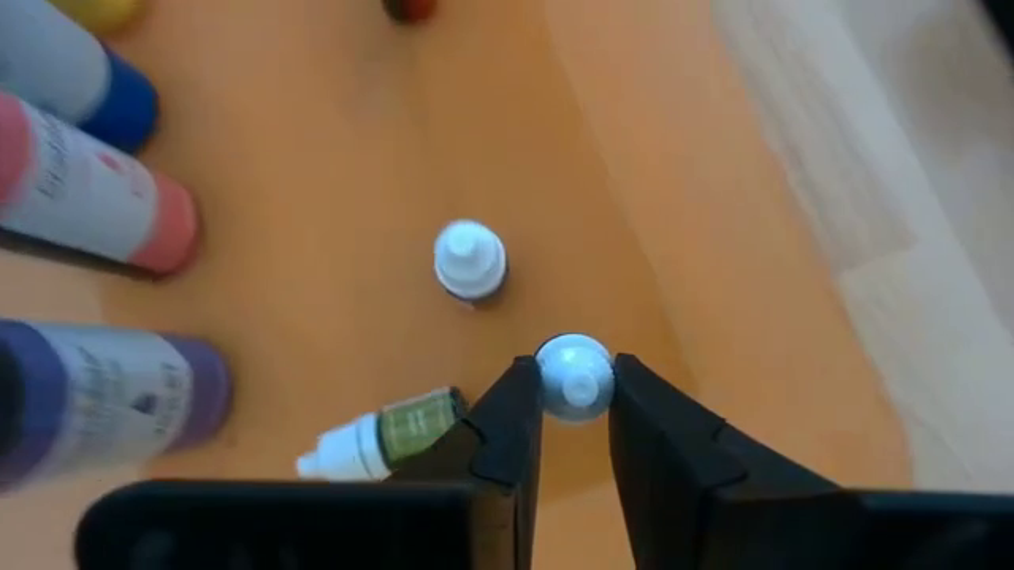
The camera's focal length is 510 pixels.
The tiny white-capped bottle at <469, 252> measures 0.7 inches across.
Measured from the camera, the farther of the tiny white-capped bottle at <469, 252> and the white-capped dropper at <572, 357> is the tiny white-capped bottle.
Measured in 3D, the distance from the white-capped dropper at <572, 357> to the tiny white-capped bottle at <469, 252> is 1.4 inches.
